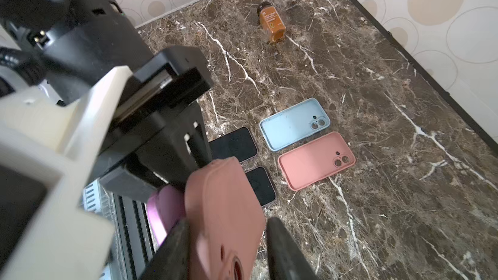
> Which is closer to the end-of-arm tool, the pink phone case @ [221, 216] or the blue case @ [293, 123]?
the pink phone case
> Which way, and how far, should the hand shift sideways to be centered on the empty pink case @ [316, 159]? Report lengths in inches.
7.6 in to the right
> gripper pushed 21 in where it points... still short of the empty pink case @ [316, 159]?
no
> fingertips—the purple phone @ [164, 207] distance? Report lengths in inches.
1.3 in
